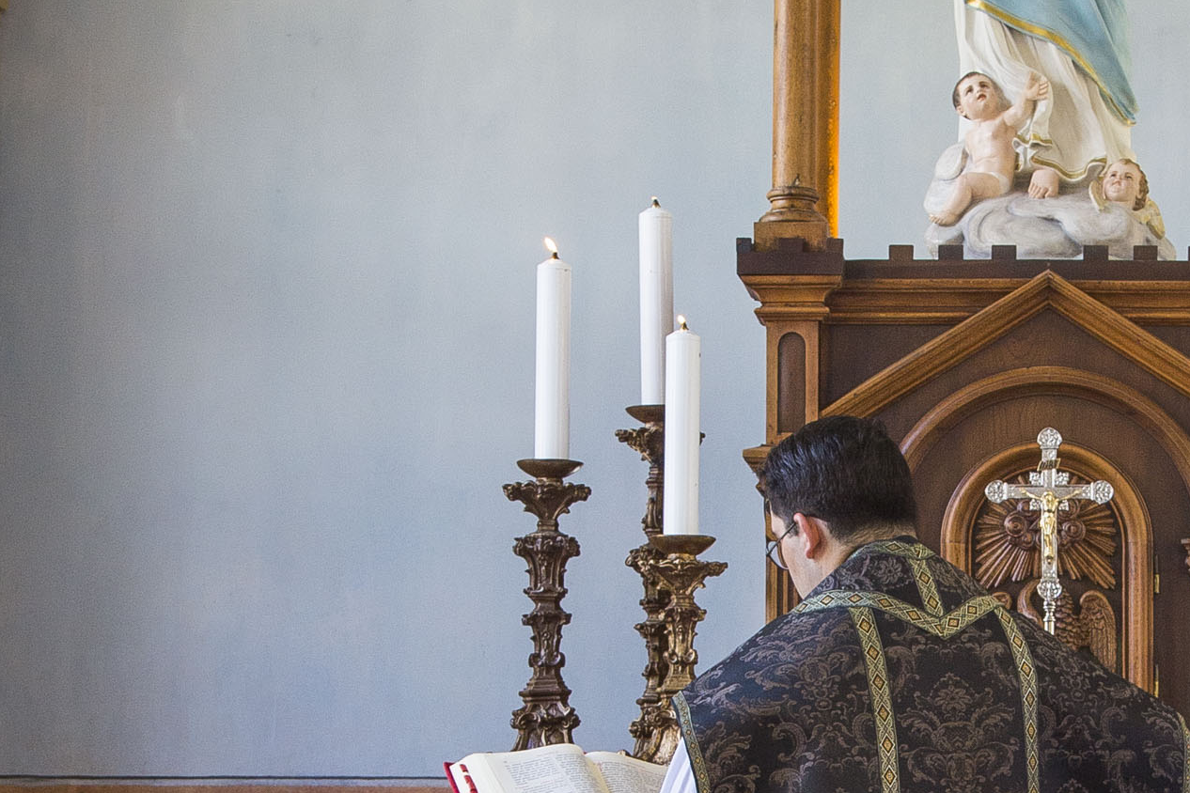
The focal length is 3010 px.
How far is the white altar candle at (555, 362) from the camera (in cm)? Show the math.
Opposite edges: (553, 242), (551, 459)
Actual size ≈ 36.1 cm
Apparent size = √((553 - 551)² + (459 - 242)²) = 217 px
Distance from the camera = focal length · actual size / apparent size = 3010 · 36.1 / 217 = 500.7 cm
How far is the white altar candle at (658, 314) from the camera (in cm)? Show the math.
Opposite edges: (655, 198), (657, 405)
Actual size ≈ 34.7 cm
Apparent size = √((657 - 655)² + (405 - 198)²) = 207 px
Distance from the camera = focal length · actual size / apparent size = 3010 · 34.7 / 207 = 504.6 cm
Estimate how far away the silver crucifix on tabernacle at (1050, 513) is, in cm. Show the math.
Opposite edges: (992, 480), (1057, 631)
Actual size ≈ 27.4 cm
Apparent size = √((1057 - 992)² + (631 - 480)²) = 164 px
Distance from the camera = focal length · actual size / apparent size = 3010 · 27.4 / 164 = 502.9 cm
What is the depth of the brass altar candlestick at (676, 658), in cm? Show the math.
Opposite edges: (696, 534), (634, 757)
Actual size ≈ 38.2 cm
Apparent size = √((696 - 634)² + (757 - 534)²) = 231 px
Distance from the camera = focal length · actual size / apparent size = 3010 · 38.2 / 231 = 497.8 cm
